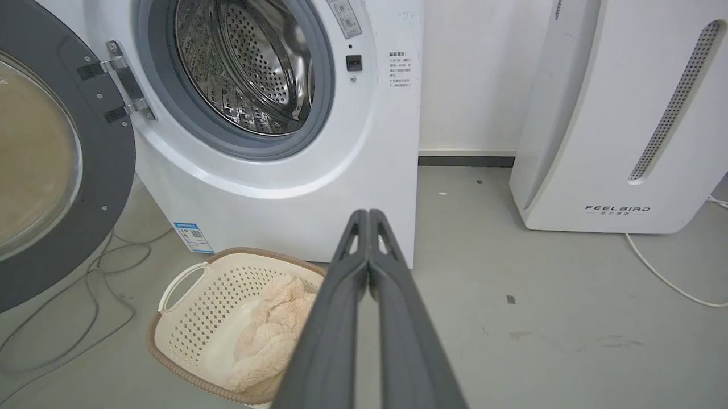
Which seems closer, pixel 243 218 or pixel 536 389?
pixel 536 389

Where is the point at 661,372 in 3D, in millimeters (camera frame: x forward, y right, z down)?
(464, 537, 310)

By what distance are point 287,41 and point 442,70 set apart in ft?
1.475

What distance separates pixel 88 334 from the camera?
627 millimetres

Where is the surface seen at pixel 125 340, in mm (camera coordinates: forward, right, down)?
(610, -535, 318)

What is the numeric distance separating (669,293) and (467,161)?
24.70 inches

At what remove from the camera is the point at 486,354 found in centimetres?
52.6

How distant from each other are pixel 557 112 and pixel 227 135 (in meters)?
0.680

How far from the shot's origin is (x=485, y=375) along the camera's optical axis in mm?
497

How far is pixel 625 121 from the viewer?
0.513m

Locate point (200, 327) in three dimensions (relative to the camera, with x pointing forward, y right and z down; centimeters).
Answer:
(55.5, -32.6, 25.7)

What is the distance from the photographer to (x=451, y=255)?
72.1 cm

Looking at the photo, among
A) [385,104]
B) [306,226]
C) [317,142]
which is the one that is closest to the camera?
[385,104]

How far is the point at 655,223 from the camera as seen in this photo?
657 millimetres

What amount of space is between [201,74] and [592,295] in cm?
97.4

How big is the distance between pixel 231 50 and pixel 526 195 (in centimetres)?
84.6

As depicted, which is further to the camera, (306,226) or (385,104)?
(306,226)

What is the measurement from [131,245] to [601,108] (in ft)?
4.174

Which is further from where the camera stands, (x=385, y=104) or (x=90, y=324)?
(x=90, y=324)

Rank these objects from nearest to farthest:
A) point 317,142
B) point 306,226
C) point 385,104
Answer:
point 385,104 < point 317,142 < point 306,226

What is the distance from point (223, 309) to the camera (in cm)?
60.9

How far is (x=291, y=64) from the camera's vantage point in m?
0.785

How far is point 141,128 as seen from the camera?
1.765 feet
